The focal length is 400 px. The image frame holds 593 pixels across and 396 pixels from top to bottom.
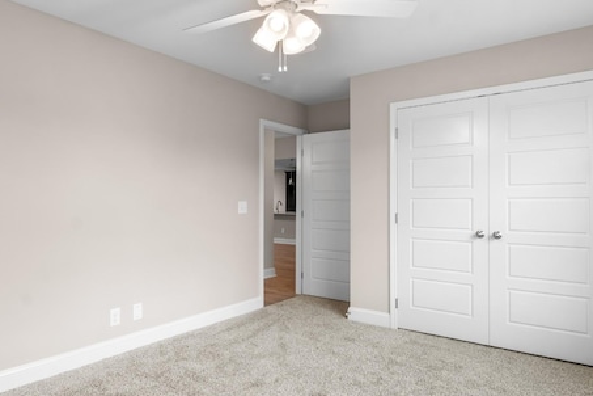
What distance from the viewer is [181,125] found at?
3.58 metres

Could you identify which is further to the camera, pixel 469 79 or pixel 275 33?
pixel 469 79

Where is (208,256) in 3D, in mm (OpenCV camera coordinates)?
(-859, 567, 3845)

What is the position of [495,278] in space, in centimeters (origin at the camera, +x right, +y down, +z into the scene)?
(161, 66, 338)

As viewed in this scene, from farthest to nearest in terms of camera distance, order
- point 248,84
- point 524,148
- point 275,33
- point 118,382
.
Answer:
point 248,84 → point 524,148 → point 118,382 → point 275,33

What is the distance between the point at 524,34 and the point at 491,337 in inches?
93.8

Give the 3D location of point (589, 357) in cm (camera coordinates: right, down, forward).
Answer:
(211, 115, 303)

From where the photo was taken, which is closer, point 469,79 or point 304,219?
point 469,79

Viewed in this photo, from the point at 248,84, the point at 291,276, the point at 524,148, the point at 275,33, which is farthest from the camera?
the point at 291,276

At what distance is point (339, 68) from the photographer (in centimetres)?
385

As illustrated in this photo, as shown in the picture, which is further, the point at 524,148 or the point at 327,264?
the point at 327,264

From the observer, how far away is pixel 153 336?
3264 millimetres

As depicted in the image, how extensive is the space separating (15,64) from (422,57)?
10.2 feet

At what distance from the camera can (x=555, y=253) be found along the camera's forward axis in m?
3.15

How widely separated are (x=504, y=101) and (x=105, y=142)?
315cm

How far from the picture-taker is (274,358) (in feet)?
9.86

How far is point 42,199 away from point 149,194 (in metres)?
0.85

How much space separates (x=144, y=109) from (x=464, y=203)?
9.17 ft

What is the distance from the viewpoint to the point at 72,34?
2801mm

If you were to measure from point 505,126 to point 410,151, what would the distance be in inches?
30.4

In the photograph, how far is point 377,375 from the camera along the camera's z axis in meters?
2.76

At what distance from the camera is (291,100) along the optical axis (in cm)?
502

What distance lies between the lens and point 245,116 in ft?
14.1
